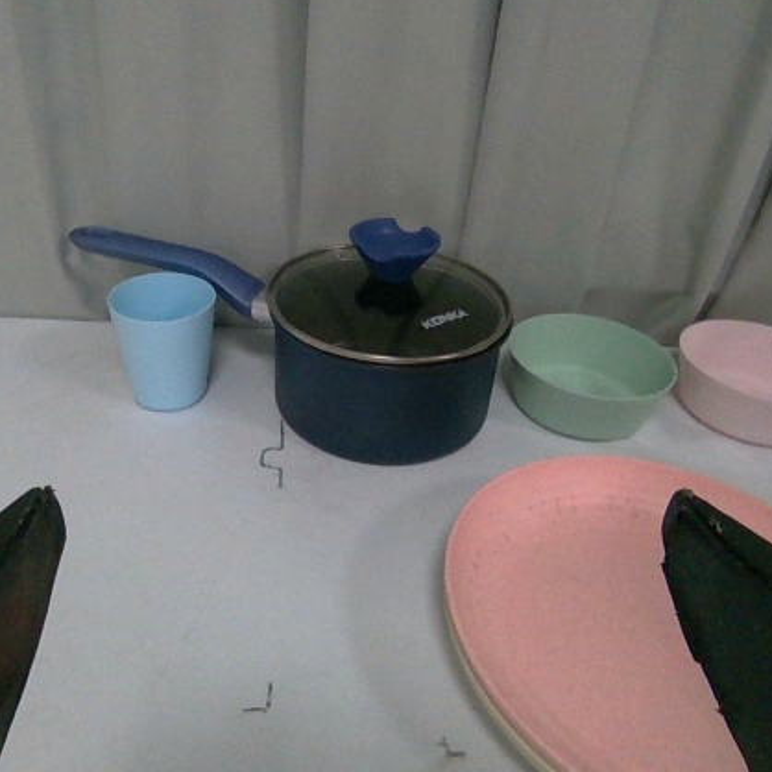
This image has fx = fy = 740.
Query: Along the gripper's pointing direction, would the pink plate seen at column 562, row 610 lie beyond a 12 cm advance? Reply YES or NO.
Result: YES
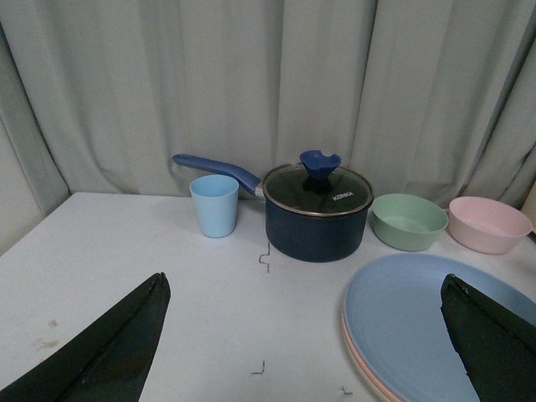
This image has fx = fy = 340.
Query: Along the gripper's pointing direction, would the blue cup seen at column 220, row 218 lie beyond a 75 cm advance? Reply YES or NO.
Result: NO
